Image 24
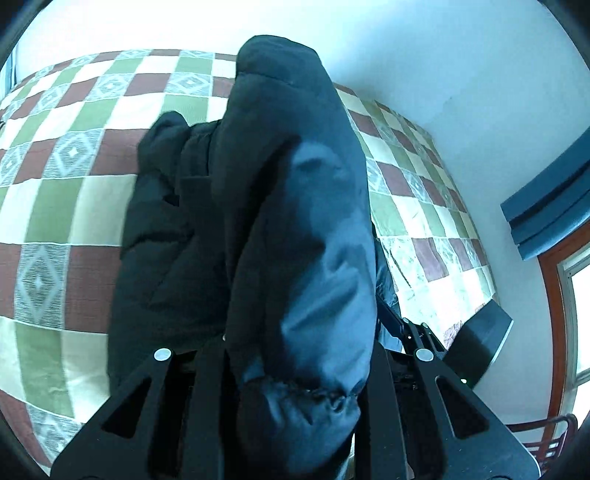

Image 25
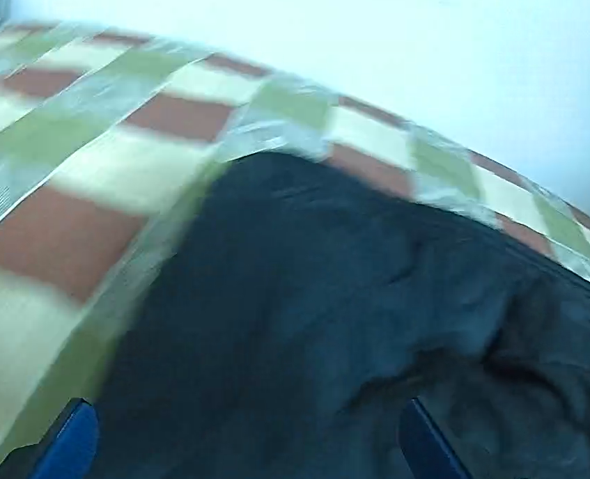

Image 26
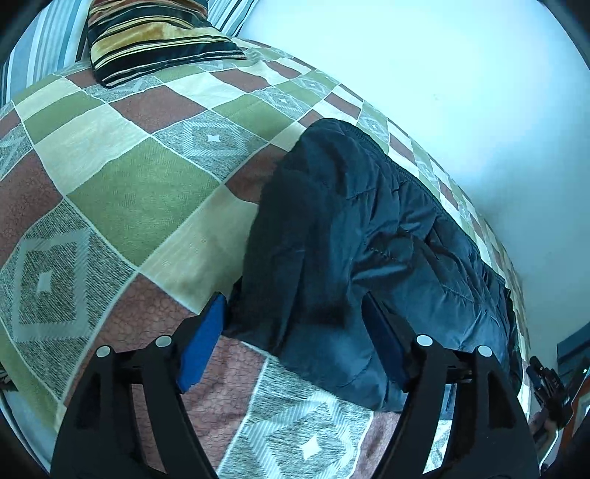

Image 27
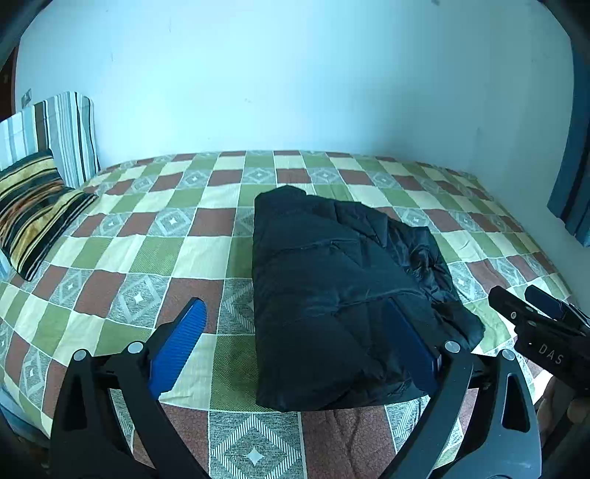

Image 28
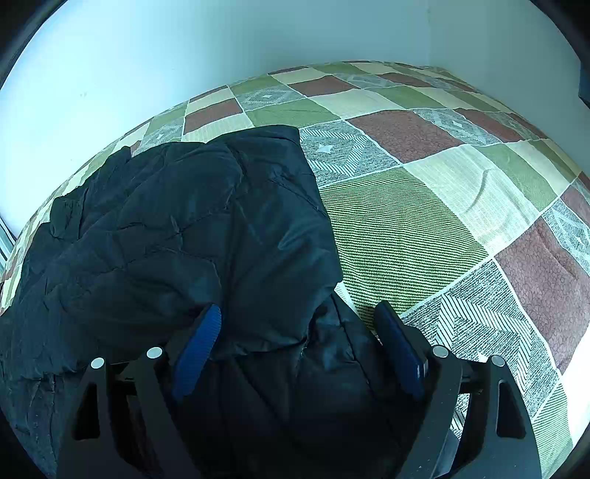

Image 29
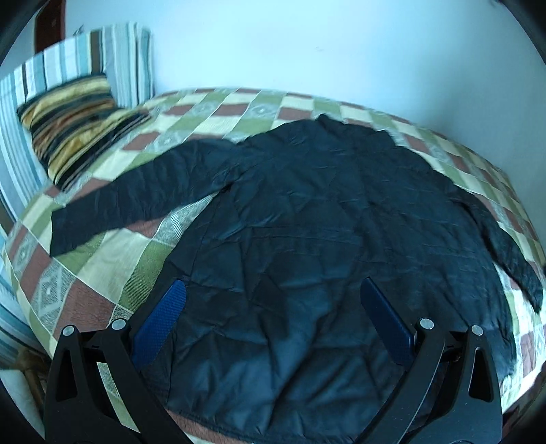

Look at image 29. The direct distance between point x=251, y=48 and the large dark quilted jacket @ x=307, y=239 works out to 76.6 centimetres.
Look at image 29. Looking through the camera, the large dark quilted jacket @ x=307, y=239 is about 23.7 centimetres away.
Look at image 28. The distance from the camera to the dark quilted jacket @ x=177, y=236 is 12.2 centimetres.
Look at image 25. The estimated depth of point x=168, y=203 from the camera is 28.4 centimetres.
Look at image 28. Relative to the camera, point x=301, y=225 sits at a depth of 11.8 centimetres.
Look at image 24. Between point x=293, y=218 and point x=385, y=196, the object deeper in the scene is point x=385, y=196.
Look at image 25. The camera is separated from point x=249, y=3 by 53.2 centimetres.
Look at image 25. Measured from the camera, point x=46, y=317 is 18.5 centimetres away.
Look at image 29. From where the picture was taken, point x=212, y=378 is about 13.1 centimetres away.
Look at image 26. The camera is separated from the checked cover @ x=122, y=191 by 13.1 centimetres.
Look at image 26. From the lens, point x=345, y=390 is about 11.1 centimetres away.
